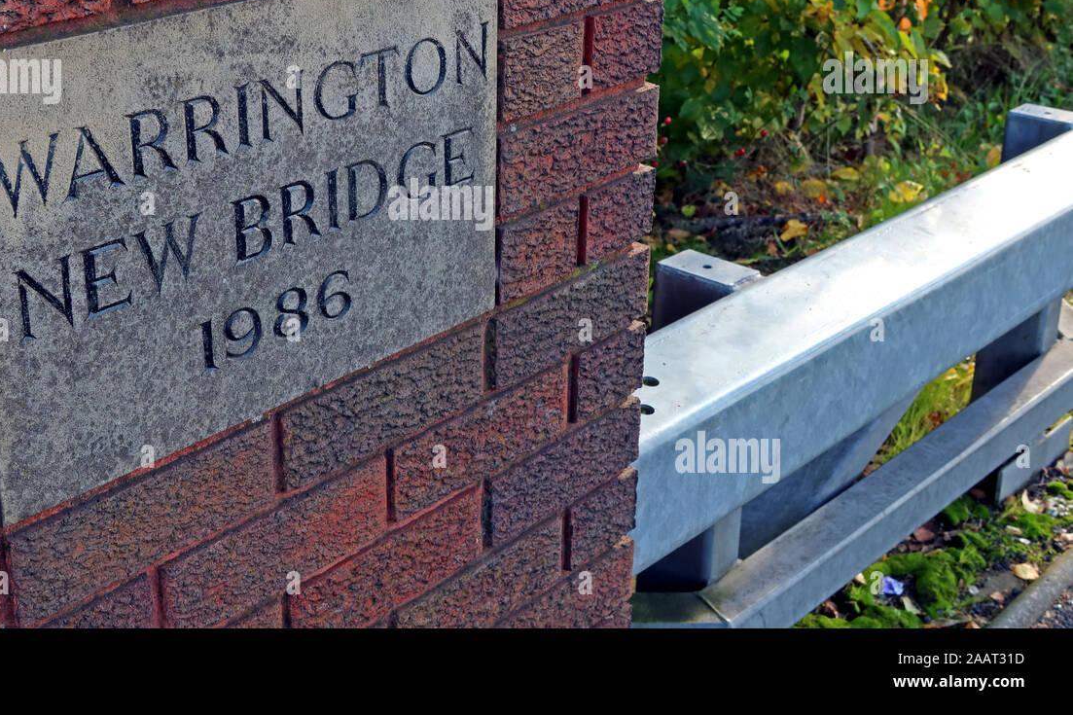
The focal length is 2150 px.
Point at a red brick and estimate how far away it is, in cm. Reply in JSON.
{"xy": [138, 522], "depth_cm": 147.5}
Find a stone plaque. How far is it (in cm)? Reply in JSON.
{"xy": [222, 214], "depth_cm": 145.5}
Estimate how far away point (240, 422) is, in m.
1.520
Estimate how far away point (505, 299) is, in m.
1.701
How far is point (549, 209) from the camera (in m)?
1.716
